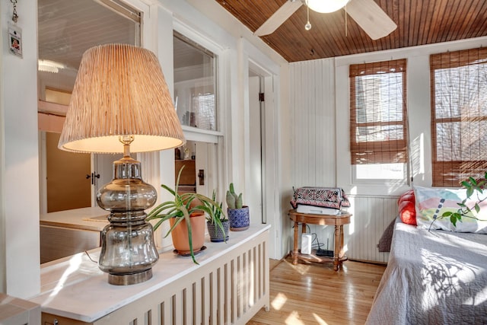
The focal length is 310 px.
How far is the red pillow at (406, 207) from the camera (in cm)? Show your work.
Endpoints: (410, 189), (412, 225)
Physical span ~ 33.0 cm
Apparent span = sqrt((412 - 410)**2 + (225 - 189)**2) = 36 px
Depth = focal length * physical span / apparent span = 310 * 33.0 / 36 = 284.2 cm
